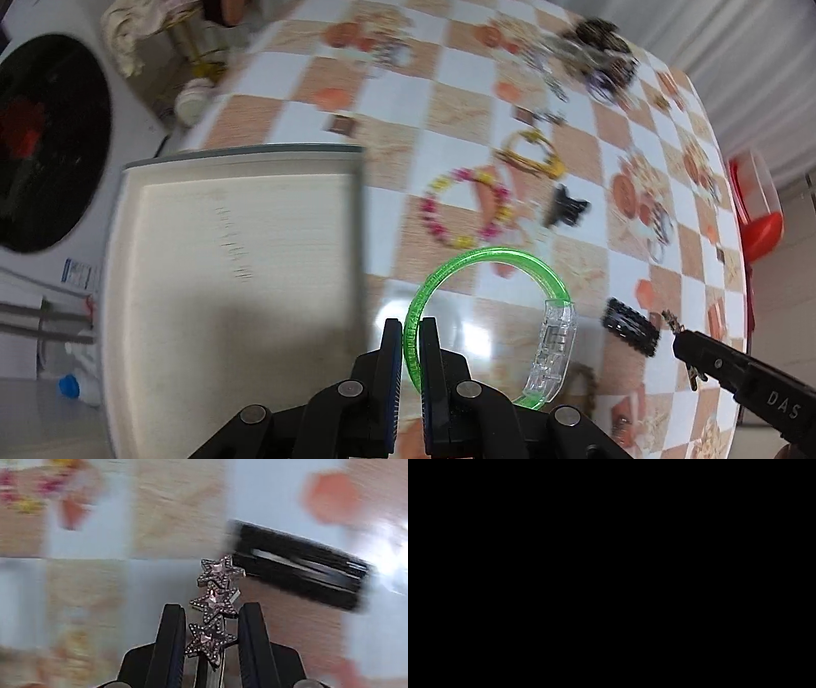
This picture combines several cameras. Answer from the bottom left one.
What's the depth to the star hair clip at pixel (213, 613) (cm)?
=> Roughly 13.2cm from the viewpoint.
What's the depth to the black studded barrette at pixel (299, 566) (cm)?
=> Roughly 20.1cm from the viewpoint.
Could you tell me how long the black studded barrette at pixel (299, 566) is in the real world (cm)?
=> Roughly 7.5cm.
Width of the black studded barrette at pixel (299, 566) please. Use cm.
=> Maybe 2.9cm.
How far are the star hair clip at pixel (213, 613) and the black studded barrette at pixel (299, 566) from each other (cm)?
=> It's about 8.4cm.
